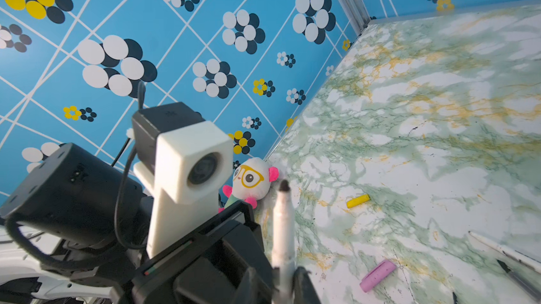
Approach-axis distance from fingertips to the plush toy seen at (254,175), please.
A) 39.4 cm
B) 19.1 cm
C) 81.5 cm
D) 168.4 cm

A)

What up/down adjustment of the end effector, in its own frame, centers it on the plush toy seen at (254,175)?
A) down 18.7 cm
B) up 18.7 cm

A)

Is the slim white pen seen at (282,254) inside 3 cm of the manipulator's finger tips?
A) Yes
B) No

A)

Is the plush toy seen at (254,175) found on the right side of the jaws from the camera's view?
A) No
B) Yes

A)

